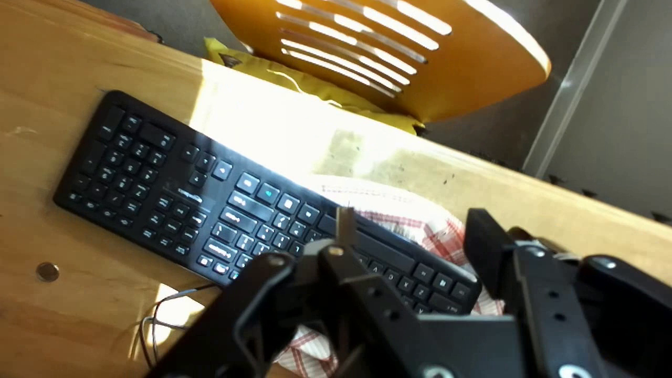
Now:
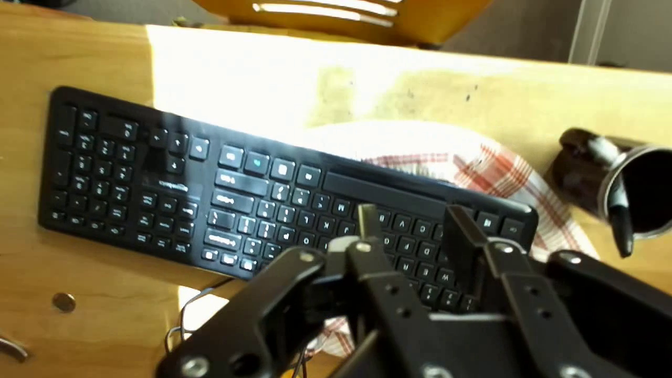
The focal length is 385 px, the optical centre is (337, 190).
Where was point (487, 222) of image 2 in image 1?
[442, 282]
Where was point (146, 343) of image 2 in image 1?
[116, 324]
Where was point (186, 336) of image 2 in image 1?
[158, 330]
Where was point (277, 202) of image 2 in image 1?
[277, 229]
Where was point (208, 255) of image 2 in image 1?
[203, 261]
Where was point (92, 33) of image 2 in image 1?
[155, 53]
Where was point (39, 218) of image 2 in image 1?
[55, 195]
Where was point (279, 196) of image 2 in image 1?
[279, 225]
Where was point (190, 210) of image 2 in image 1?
[199, 219]
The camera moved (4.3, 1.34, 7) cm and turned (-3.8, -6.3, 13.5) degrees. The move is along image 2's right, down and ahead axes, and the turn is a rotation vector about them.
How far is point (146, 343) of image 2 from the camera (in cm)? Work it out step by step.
Same point in image 1: (116, 324)
Lens distortion: small
Corrected for the turn = (116, 324) rotated by (3.8, 6.3, -13.5) degrees = (204, 330)
Disparity in x = 204 - 146 = 58 px
Pixels from centre = 204 - 337 = -133 px
Depth = (focal length * move right - pixels from centre * move ahead) / disparity = (385 * 4.3 - (-133) * 7) / 58 = (1655.5 - (-931)) / 58 = 2586.5 / 58 = 44.6 cm
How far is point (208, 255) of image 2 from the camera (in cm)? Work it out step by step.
Same point in image 1: (203, 261)
Lens distortion: small
Corrected for the turn = (203, 261) rotated by (3.8, 6.3, -13.5) degrees = (266, 257)
Disparity in x = 266 - 208 = 58 px
Pixels from centre = 266 - 337 = -71 px
Depth = (focal length * move right - pixels from centre * move ahead) / disparity = (385 * 4.3 - (-71) * 7) / 58 = (1655.5 - (-497)) / 58 = 2152.5 / 58 = 37.1 cm
